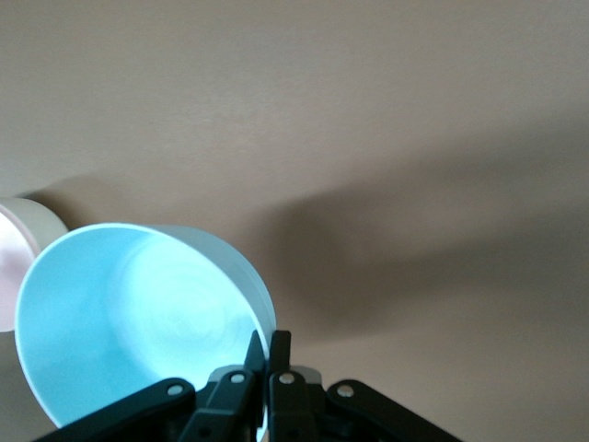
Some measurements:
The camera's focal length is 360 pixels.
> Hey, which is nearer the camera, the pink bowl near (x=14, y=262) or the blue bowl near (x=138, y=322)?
blue bowl
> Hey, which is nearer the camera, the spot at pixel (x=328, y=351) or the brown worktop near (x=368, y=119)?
brown worktop near (x=368, y=119)
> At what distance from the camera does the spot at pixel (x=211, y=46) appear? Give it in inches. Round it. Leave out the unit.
10
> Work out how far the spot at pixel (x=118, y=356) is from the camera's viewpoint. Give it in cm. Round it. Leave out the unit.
19
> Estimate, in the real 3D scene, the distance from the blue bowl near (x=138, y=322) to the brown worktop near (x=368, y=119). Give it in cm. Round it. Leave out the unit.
20
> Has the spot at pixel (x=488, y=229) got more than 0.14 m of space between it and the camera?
yes
